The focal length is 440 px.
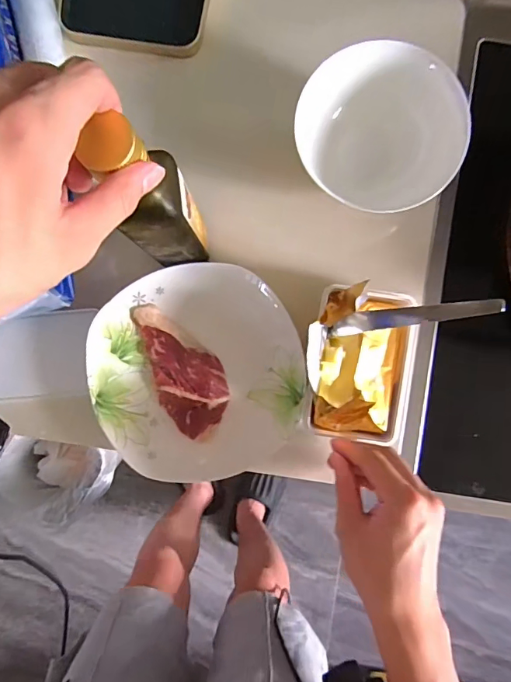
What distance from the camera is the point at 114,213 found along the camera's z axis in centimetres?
21.0

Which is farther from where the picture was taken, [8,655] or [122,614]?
[8,655]

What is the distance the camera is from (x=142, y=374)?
42.5 centimetres

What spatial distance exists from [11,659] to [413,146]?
170.1cm

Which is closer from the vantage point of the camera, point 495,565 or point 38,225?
point 38,225

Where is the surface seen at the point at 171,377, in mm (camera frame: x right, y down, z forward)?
(-79, 34, 417)

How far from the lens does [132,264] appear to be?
1.651 feet

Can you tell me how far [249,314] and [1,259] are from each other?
26.1 centimetres

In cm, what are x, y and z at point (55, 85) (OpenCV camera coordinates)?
(-7.8, -9.9, 17.2)

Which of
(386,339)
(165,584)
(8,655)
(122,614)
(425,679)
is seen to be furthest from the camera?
(8,655)

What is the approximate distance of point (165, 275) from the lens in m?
0.41

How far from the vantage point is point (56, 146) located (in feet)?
0.56

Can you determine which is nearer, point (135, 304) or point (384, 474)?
point (384, 474)

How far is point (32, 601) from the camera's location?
132.9 centimetres

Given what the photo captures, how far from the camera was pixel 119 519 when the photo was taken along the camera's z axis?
1.30m

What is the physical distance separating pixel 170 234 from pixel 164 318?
0.12 m

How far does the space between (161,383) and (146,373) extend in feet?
0.07

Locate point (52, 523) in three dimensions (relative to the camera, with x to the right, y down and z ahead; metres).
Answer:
(-0.457, 0.412, 0.999)

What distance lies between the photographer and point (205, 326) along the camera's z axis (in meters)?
0.42

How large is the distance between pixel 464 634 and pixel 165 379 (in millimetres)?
1327

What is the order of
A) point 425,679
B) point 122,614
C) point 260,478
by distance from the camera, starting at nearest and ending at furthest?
1. point 425,679
2. point 122,614
3. point 260,478

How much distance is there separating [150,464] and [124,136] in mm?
281

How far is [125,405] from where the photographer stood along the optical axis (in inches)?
16.54
